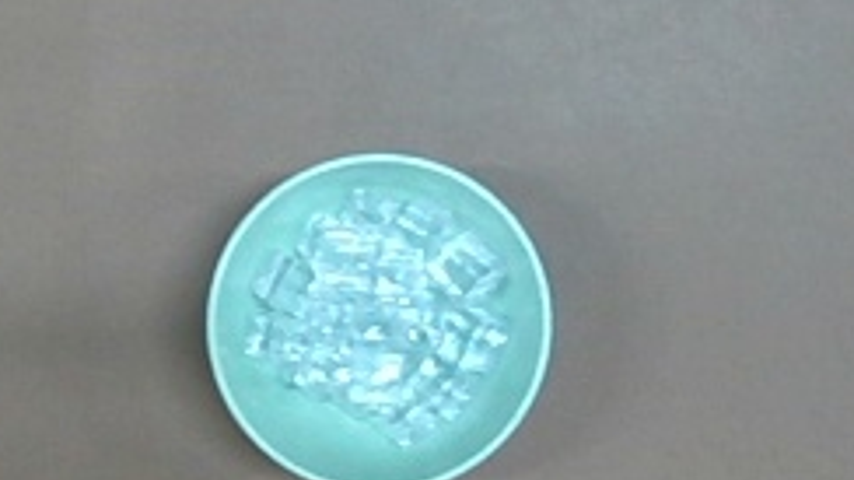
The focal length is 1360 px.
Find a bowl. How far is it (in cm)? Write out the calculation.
Pixel: (309, 432)
Edges: (208, 324), (551, 324)
Apparent size = 551 - 208 = 343 px
Real size ≈ 13.7 cm
Distance = focal length * real size / apparent size = 1360 * 13.7 / 343 = 54.3 cm
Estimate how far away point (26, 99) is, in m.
0.58
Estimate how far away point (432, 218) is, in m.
0.55
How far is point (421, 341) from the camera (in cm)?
56.1
